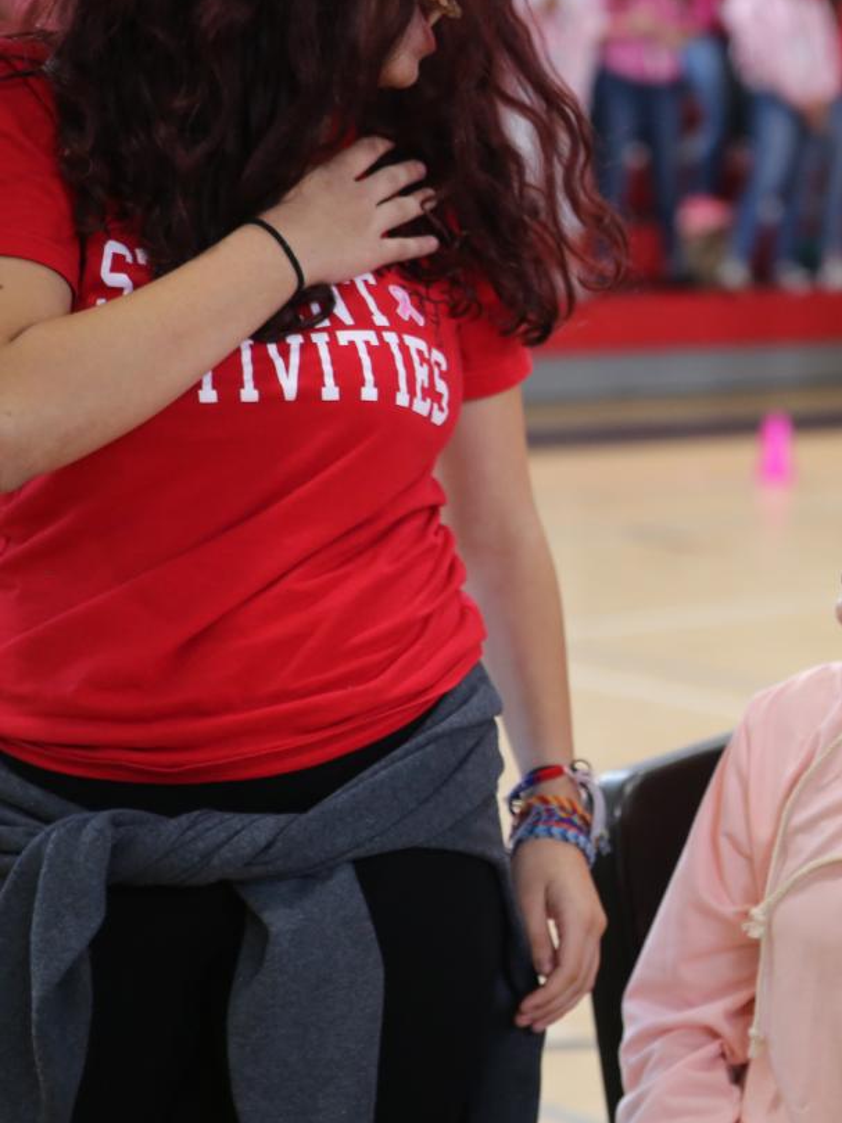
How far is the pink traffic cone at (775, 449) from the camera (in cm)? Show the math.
Edge pixels: (776, 410), (775, 487)
Physical size ≈ 18.0 cm
Size in the image = √((776 - 775)² + (487 - 410)²) = 77 px
Focal length ≈ 6460 px
Distance = focal length · physical size / size in the image = 6460 · 18.0 / 77 = 1510.1 cm
